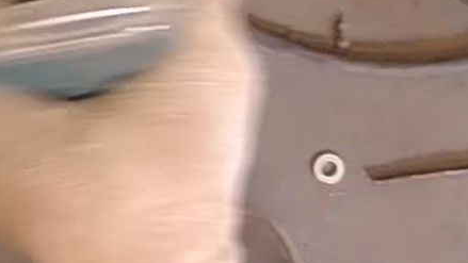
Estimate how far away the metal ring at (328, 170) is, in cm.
59.8
